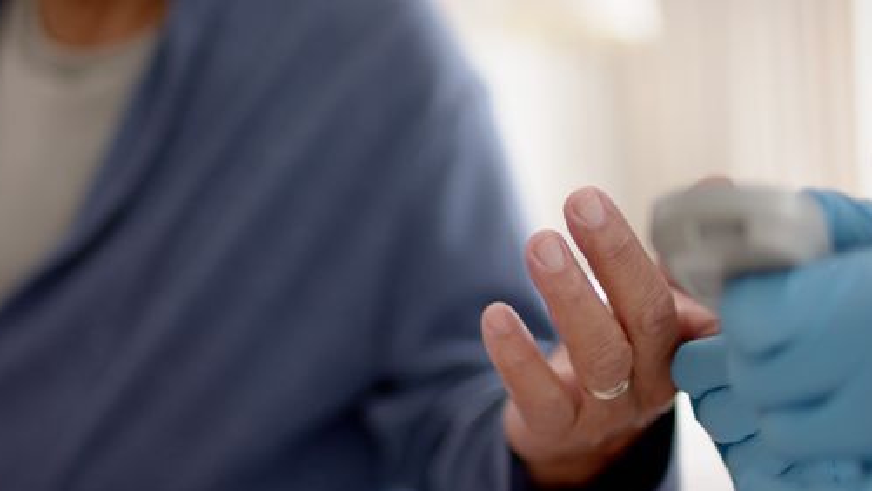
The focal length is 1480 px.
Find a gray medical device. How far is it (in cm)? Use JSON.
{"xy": [735, 234], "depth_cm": 50.9}
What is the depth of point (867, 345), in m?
0.511
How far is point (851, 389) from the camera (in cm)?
51.4
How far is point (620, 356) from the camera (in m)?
0.628
